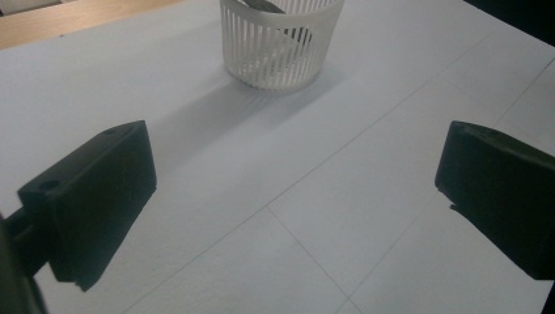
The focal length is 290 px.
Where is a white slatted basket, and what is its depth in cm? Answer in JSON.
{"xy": [276, 43], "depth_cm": 25.4}
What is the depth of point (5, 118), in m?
0.247
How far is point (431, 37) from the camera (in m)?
0.428
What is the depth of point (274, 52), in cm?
26.5
